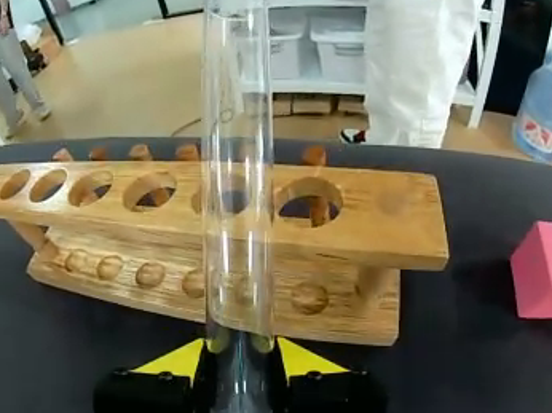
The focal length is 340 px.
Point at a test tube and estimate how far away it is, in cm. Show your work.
Position in the image: (236, 203)
Endpoints: (204, 261), (269, 260)
Apparent span = sqrt((269 - 204)^2 + (261 - 260)^2) = 65 px
Actual span: about 1.9 cm
Distance = focal length * actual span / apparent span = 340 * 1.9 / 65 = 9.9 cm
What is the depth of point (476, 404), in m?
0.12
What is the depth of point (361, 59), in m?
1.24
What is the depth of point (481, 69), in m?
1.10
